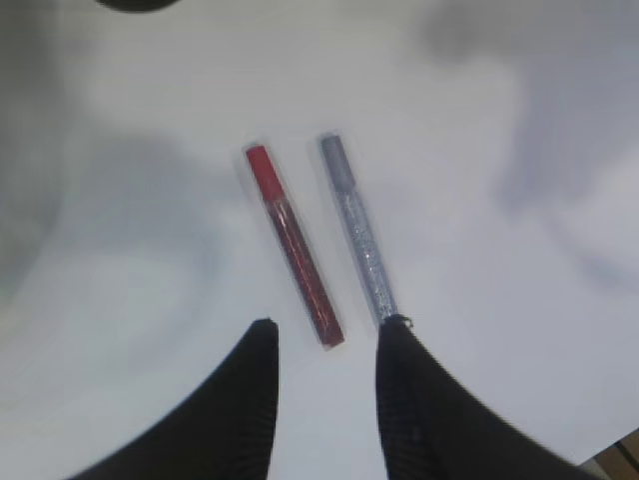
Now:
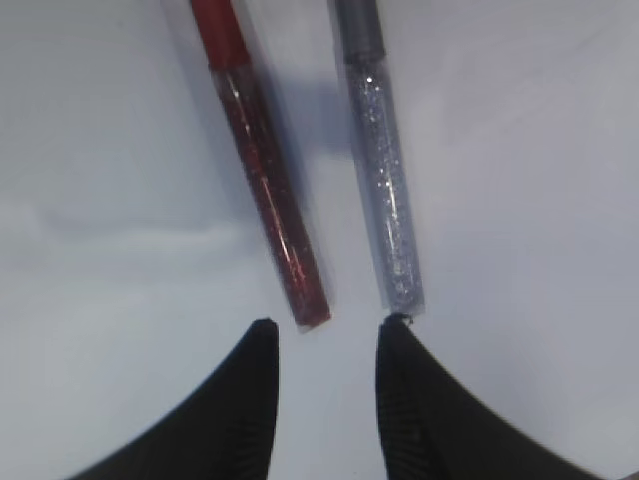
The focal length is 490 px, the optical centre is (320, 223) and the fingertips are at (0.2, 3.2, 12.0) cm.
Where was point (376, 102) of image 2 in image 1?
[354, 207]
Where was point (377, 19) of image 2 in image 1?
[348, 167]
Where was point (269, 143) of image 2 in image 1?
[296, 234]
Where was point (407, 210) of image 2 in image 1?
[381, 265]
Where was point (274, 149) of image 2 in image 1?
[300, 237]
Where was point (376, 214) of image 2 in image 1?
[363, 271]
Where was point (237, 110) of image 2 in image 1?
[279, 219]
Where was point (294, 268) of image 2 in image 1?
[317, 306]
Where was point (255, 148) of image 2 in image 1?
[289, 237]
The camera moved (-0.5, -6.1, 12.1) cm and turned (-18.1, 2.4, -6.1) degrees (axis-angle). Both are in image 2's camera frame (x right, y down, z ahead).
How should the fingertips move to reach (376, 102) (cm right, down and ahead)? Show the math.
Match in image 1: (354, 207)
Lens distortion: small
With the camera's turn undone = (354, 207) rotated by (18.1, -2.4, 6.1) degrees = (345, 48)
Shift in y = 48 - 102 = -54 px
Pixels from centre = 48 - 223 = -175 px
Depth = (focal length · move down - pixels from centre · move ahead) / shift = (490 · (-6.1) - (-175) · 12.1) / (-54) = (-2989 - (-2117.5)) / (-54) = -871.5 / (-54) = 16.1 cm
Right of the camera = (x - centre x) · depth / focal length = (376 - 320) · 16.1 / 490 = 1.8 cm
Down from the camera = (y - centre y) · depth / focal length = (102 - 223) · 16.1 / 490 = -4.0 cm
Offset = (right, down, depth) - fingertips = (1.8, -4.0, 16.1) - (0.2, 3.2, 12.0) = (1.6, -7.2, 4.1) cm
Between the fingers? no
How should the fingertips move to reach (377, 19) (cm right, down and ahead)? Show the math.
Match in image 1: (348, 167)
Lens distortion: small
With the camera's turn undone = (348, 167) rotated by (18.1, -2.4, 6.1) degrees = (344, 2)
Shift in x = 344 - 377 = -33 px
Pixels from centre = 344 - 320 = 24 px
Depth = (focal length · move right - pixels from centre · move ahead) / shift = (490 · (-0.5) - 24 · 12.1) / (-33) = (-245 - 290.4) / (-33) = -535.4 / (-33) = 16.2 cm
Right of the camera = (x - centre x) · depth / focal length = (377 - 320) · 16.2 / 490 = 1.9 cm
Down from the camera = (y - centre y) · depth / focal length = (19 - 223) · 16.2 / 490 = -6.7 cm
Offset = (right, down, depth) - fingertips = (1.9, -6.7, 16.2) - (0.2, 3.2, 12.0) = (1.7, -9.9, 4.2) cm
Between the fingers? no
